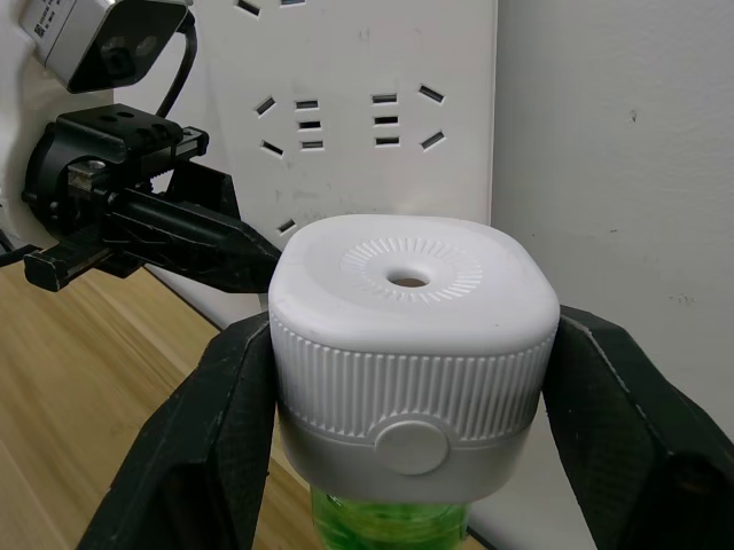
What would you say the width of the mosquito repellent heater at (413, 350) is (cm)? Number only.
4.9

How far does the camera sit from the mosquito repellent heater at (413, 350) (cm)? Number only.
7.2

